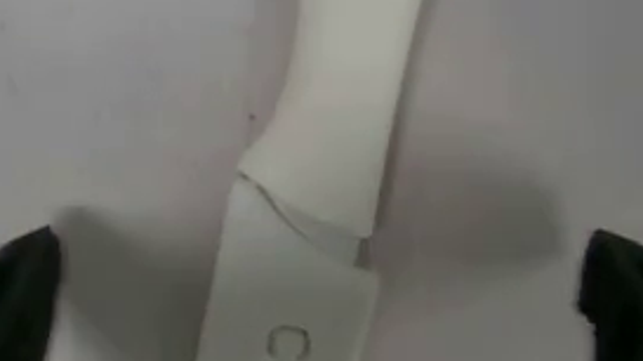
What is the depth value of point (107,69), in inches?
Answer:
4.8in
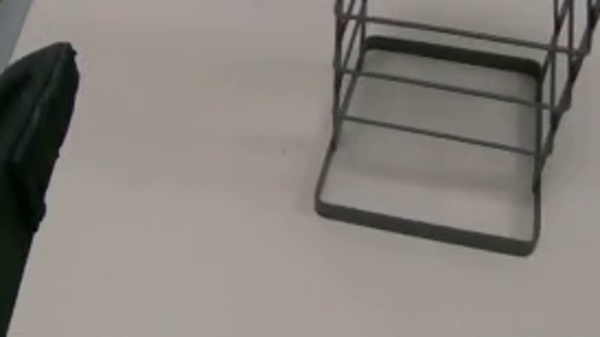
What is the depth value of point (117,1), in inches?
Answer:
19.7in
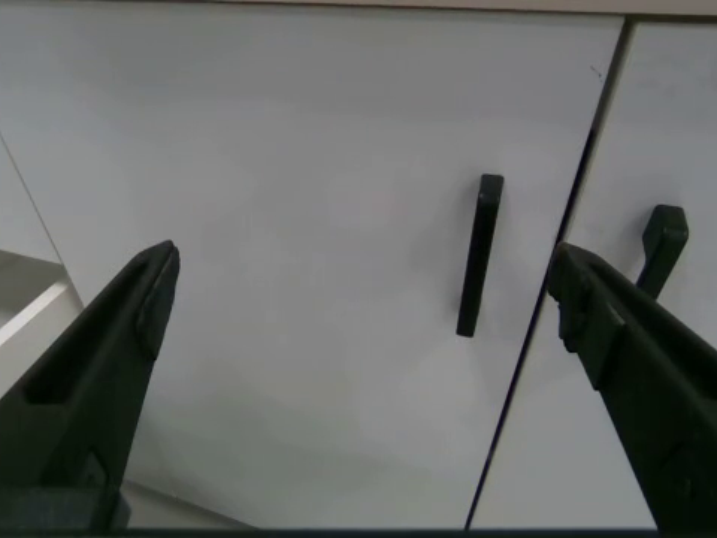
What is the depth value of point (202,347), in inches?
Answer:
17.2in
